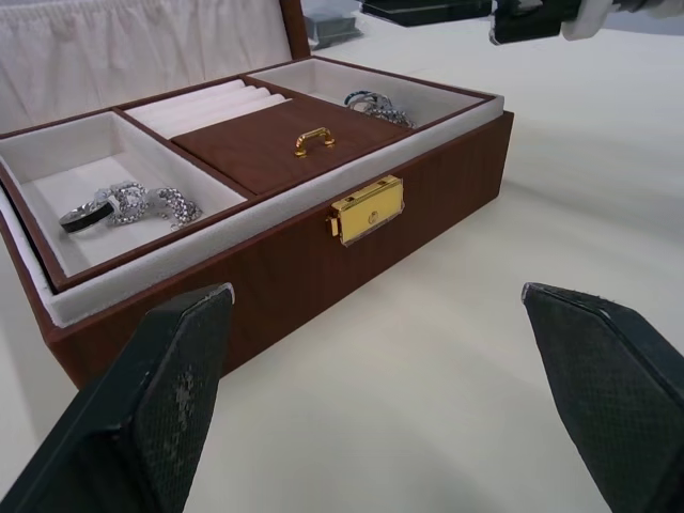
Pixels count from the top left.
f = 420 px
**Question:** distance camera point (x=337, y=277)
Measure in millimetres.
**Answer:** 178

**Question:** distance camera point (x=176, y=98)
Measure in millimetres.
**Answer:** 253

**Question:** distance camera point (x=179, y=34)
Measure in millimetres.
**Answer:** 277

**Question:** distance camera point (x=657, y=221)
Measure in millimetres.
**Answer:** 218

**Question:** distance camera point (x=91, y=248)
Measure in millimetres.
**Answer:** 184

**Question:** distance camera point (x=196, y=61)
Measure in millimetres.
**Answer:** 289

**Question:** Tell me how far into the scene point (x=249, y=257) sits, measured from the camera. Measure in millimetres.
**Answer:** 141

